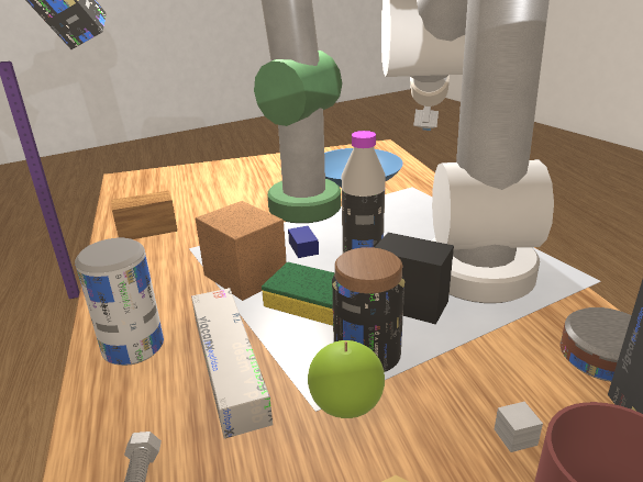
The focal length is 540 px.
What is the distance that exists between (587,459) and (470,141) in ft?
1.121

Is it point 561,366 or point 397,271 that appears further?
point 561,366

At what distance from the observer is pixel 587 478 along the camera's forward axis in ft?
1.342

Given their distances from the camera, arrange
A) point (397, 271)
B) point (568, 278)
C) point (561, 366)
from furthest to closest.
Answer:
point (568, 278)
point (561, 366)
point (397, 271)

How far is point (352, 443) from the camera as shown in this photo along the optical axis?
468 millimetres

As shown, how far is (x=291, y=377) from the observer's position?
21.34 inches

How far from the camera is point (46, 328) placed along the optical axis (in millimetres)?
1924

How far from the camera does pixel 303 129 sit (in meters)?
0.801

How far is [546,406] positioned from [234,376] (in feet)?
0.952

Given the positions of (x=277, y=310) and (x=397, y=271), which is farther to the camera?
(x=277, y=310)

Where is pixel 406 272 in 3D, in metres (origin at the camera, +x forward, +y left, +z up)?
(0.599, -0.094, -0.035)

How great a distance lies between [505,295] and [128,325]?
422mm

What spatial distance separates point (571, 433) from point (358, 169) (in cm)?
38.4

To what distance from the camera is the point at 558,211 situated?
8.678ft

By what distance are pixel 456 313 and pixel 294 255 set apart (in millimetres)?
246

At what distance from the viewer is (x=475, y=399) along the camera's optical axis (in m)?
0.509

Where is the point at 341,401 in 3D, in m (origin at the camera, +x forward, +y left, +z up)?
(0.458, -0.017, -0.137)

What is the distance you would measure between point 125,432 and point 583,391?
42.9cm

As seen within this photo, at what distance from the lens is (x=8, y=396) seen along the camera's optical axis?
162.6 centimetres

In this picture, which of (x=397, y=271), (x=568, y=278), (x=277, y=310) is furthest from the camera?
(x=568, y=278)

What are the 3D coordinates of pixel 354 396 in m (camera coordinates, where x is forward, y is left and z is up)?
(0.457, -0.028, -0.133)

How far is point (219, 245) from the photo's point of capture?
2.155 feet

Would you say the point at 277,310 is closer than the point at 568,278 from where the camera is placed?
Yes
